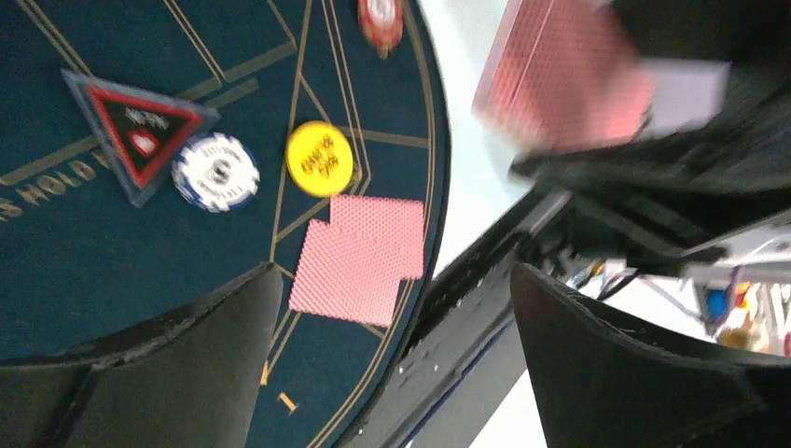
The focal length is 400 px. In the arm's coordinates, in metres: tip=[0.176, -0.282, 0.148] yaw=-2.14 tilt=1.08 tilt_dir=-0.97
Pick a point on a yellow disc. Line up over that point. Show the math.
Yellow disc: pixel (320, 159)
Going straight down, the gripper lands at: (265, 263)
Error right in the image ≈ 0.035 m
Error up in the image ≈ 0.073 m
Image right, in the arm's axes = (cos(yaw), sin(yaw)) = (cos(-2.14), sin(-2.14)) = (-0.539, -0.842)
Image up, in the arm's axes = (-sin(yaw), cos(yaw)) = (0.842, -0.539)
Move = error right × image right + error up × image up = 0.035 × (-0.539, -0.842) + 0.073 × (0.842, -0.539) = (0.043, -0.069) m
Target = tip + move = (0.176, -0.282) + (0.043, -0.069) = (0.219, -0.351) m
Length of the move = √(0.043² + (-0.069)²) = 0.081 m
Lined up before the move (within 0.02 m)? 0.081 ≥ 0.02, so no
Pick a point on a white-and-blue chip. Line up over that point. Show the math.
White-and-blue chip: pixel (215, 168)
Going straight down, the gripper lands at: (265, 263)
Error right in the image ≈ -0.040 m
Error up in the image ≈ 0.053 m
Image right, in the arm's axes = (cos(yaw), sin(yaw)) = (cos(-2.14), sin(-2.14)) = (-0.539, -0.842)
Image up, in the arm's axes = (-sin(yaw), cos(yaw)) = (0.842, -0.539)
Move = error right × image right + error up × image up = -0.040 × (-0.539, -0.842) + 0.053 × (0.842, -0.539) = (0.066, 0.005) m
Target = tip + move = (0.176, -0.282) + (0.066, 0.005) = (0.242, -0.277) m
Length of the move = √(0.066² + 0.005²) = 0.066 m
Lined up before the move (within 0.02 m)? 0.066 ≥ 0.02, so no
